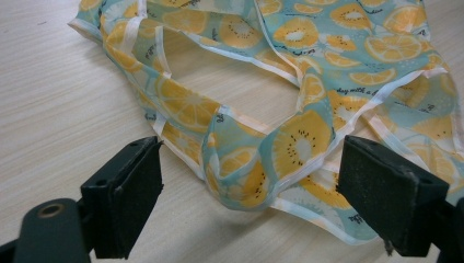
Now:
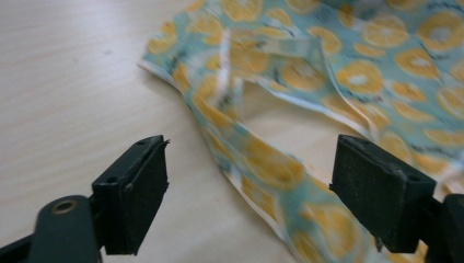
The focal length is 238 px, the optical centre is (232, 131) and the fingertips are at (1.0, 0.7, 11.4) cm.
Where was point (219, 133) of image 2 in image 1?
[135, 80]
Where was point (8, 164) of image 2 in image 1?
out of view
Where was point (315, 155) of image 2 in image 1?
[244, 102]
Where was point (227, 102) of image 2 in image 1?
[151, 52]
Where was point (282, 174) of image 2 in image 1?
[202, 117]
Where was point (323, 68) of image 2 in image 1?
[258, 24]
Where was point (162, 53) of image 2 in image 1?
[92, 7]
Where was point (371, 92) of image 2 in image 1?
[306, 46]
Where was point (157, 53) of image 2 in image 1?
[88, 9]
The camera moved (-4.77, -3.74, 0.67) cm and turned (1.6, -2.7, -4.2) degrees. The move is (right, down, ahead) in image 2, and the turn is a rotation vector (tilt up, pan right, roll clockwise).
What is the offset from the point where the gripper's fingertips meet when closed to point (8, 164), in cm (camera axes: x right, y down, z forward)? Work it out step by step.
Match in image 1: out of view, so can't triangulate
Depth ~ 17.5 cm
Right of the camera = (x - centre x) * depth / focal length = (8 - 232) * 17.5 / 238 = -16.5 cm
Down from the camera = (y - centre y) * depth / focal length = (164 - 131) * 17.5 / 238 = 2.4 cm
From the fingertips = (right, down, depth) - fingertips = (-16.5, 2.4, 17.5) - (1.0, 0.7, 11.4) = (-17.5, 1.7, 6.1) cm
Would the fingertips close on that exact spot? no
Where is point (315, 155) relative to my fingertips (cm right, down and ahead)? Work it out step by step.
Match in image 1: (244, 102)
Lens distortion: small
With the camera's turn undone = (244, 102) rotated by (-1.6, 2.7, 4.2) degrees = (257, 110)
Shift in x = 257 - 315 = -58 px
Pixels from centre = 257 - 232 = 25 px
Depth = (focal length * move right - pixels from centre * move ahead) / shift = (238 * (-4.77) - 25 * 0.67) / (-58) = (-1135.26 - 16.75) / (-58) = -1152.01 / (-58) = 19.9 cm
Right of the camera = (x - centre x) * depth / focal length = (315 - 232) * 19.9 / 238 = 6.9 cm
Down from the camera = (y - centre y) * depth / focal length = (155 - 131) * 19.9 / 238 = 2.0 cm
From the fingertips = (right, down, depth) - fingertips = (6.9, 2.0, 19.9) - (1.0, 0.7, 11.4) = (5.9, 1.3, 8.5) cm
Would the fingertips close on that exact spot? no
